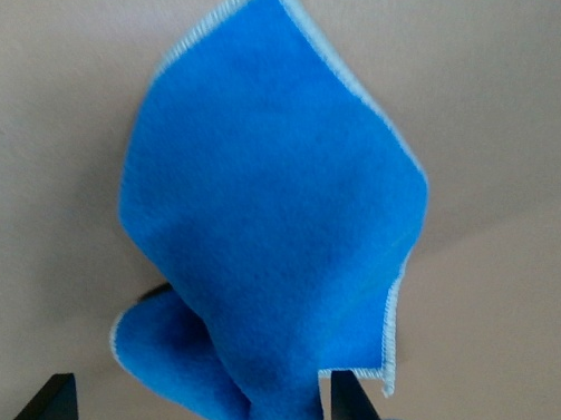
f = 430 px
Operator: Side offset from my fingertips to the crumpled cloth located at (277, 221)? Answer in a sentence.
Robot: The TCP must translate sideways to align with the crumpled cloth, by 0.026 metres to the right.
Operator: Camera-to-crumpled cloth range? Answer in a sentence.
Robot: The depth of the crumpled cloth is 0.157 metres.
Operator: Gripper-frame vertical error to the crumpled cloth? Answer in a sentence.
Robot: According to the wrist camera, the crumpled cloth sits relative to the claw's center line at 0.060 metres up.
